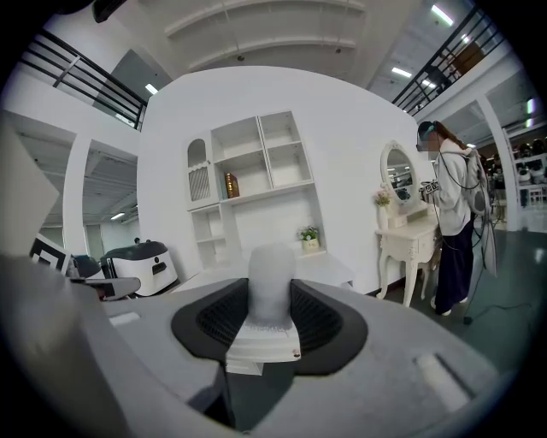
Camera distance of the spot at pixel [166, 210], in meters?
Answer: The spot at pixel [166, 210] has a depth from the camera of 1.187 m.
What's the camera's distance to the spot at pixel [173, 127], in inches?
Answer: In camera coordinates, the spot at pixel [173, 127] has a depth of 45.3 in.
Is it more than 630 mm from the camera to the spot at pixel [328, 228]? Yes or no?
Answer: yes
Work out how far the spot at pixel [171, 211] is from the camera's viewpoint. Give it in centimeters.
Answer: The estimated depth of the spot at pixel [171, 211] from the camera is 118.1 cm.
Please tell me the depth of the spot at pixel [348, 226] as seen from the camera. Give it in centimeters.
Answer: The spot at pixel [348, 226] appears at a camera distance of 108.2 cm.
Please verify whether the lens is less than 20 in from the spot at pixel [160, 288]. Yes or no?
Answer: no
